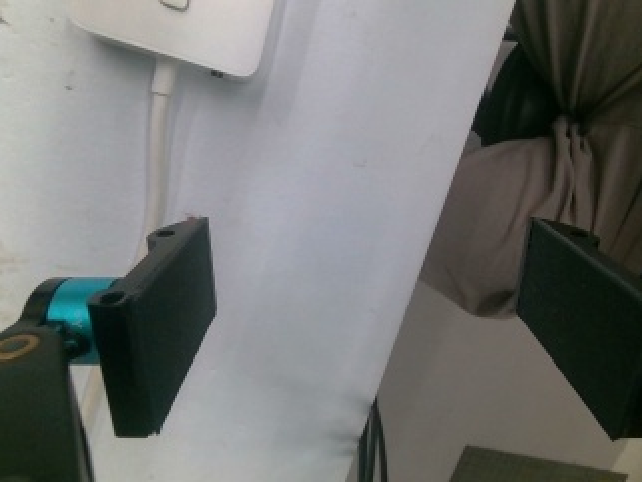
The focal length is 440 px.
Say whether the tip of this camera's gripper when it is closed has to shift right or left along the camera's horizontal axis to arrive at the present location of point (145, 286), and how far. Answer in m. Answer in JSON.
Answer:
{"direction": "left", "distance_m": 0.042}

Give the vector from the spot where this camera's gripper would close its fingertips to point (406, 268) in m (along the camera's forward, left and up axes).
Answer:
(0.170, -0.044, -0.010)

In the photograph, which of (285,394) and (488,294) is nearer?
(285,394)

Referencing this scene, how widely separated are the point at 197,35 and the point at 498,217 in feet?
1.070

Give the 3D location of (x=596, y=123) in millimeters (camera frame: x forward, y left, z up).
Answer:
(461, -297, 126)

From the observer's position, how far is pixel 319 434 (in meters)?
0.309

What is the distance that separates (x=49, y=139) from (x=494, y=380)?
114.9 centimetres

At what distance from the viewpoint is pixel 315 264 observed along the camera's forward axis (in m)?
0.273

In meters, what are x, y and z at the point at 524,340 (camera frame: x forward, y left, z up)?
(1.099, -0.520, -0.253)

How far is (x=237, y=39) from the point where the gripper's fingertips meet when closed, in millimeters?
146

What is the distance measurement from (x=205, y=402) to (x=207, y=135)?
0.564 feet

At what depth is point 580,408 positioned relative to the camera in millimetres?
1208

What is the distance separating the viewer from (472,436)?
1.168 metres

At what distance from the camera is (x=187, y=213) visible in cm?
25.2

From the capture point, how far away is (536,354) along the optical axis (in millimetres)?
1119

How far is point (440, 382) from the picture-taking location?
3.580 ft

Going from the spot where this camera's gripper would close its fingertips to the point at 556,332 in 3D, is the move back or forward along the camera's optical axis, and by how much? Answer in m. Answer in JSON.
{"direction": "back", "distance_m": 0.020}

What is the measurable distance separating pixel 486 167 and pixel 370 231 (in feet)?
0.722

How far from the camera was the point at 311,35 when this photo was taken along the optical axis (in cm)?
23.6

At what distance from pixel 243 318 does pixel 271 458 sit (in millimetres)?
111

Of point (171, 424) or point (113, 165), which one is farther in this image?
point (171, 424)

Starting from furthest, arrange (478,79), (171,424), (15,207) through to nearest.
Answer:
(171,424)
(478,79)
(15,207)

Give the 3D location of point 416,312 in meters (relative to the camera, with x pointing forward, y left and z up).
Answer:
(1.017, -0.223, -0.167)

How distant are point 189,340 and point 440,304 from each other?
98.8 cm

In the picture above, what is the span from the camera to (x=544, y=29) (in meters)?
0.428

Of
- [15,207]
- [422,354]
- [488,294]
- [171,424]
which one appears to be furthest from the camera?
[422,354]

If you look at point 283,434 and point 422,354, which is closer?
point 283,434
